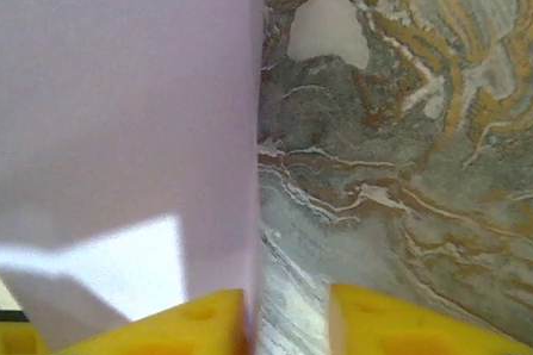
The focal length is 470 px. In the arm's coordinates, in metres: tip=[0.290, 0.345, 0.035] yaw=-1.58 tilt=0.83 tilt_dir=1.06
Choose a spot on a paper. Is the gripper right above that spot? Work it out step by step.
Paper: at (81, 36)
Spot straight below the gripper: (338, 284)
Offset right in the image ≈ -0.073 m
Offset up in the image ≈ 0.061 m
Image right, in the arm's axes = (cos(yaw), sin(yaw)) = (cos(-1.58), sin(-1.58)) = (-0.009, -1.000)
Image up, in the arm's axes = (-sin(yaw), cos(yaw)) = (1.000, -0.009)
Move = offset right * image right + offset up * image up = -0.073 * (-0.009, -1.000) + 0.061 * (1.000, -0.009) = (0.062, 0.072) m
Target = tip + move = (0.290, 0.345) + (0.062, 0.072) = (0.352, 0.417) m
Length of the move = sqrt(0.062^2 + 0.072^2) = 0.095 m
Lined up (within 0.02 m)? 0.095 >= 0.02, so no
